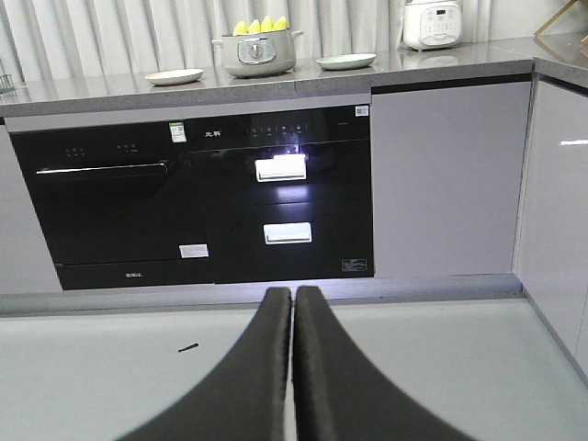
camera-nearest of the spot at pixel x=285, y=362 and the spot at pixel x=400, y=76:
the spot at pixel x=285, y=362
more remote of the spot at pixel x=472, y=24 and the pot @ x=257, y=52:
the spot at pixel x=472, y=24
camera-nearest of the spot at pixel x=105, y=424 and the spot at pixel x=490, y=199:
the spot at pixel x=105, y=424
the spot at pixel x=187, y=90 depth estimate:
1.4 m
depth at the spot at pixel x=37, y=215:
1.6 m
